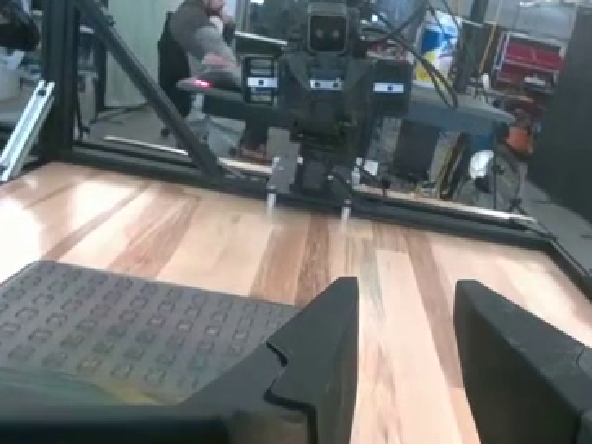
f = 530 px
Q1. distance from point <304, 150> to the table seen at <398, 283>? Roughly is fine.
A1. 0.25 m

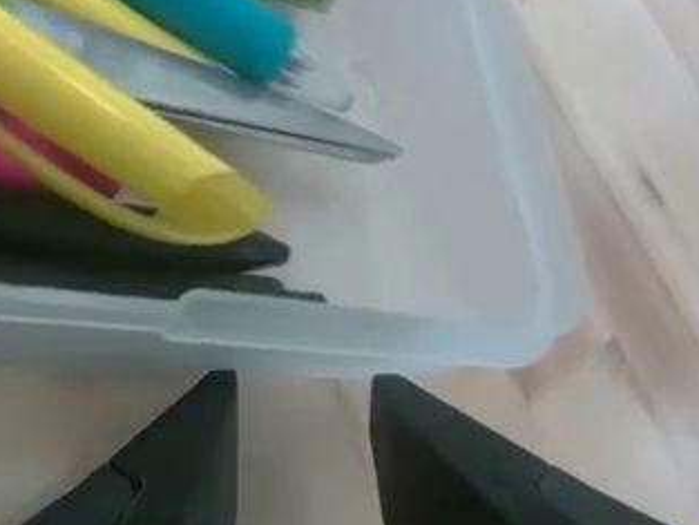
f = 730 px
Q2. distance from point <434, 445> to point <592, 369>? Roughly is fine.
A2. 0.12 m

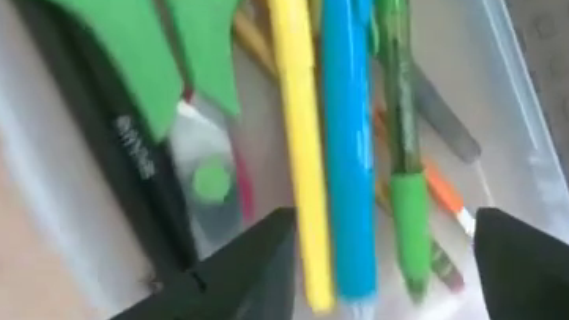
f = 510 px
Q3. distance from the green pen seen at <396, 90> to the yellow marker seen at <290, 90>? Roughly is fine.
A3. 0.03 m

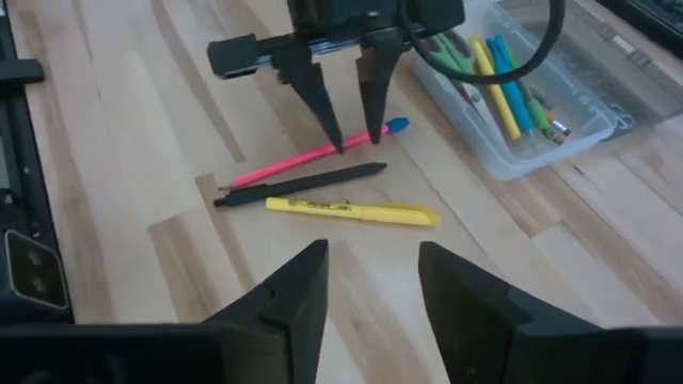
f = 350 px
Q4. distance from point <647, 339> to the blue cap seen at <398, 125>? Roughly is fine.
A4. 0.30 m

